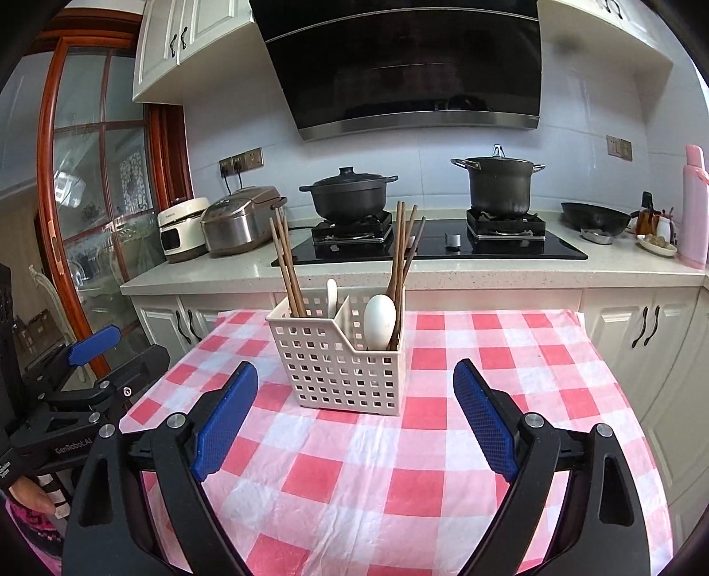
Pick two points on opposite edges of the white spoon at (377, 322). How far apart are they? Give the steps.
True span ≈ 3.4 cm
Edge pixels: (364, 322), (395, 322)
Span in pixels = 395 - 364 = 31 px
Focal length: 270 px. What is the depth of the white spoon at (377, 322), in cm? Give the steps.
Depth = focal length · true span / span in pixels = 270 · 3.4 / 31 = 29.6 cm
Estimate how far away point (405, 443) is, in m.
0.281
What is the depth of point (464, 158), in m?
0.907
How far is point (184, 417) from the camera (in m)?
0.073
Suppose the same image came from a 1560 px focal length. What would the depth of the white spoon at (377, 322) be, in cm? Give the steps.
Depth = focal length · true span / span in pixels = 1560 · 3.4 / 31 = 171.1 cm
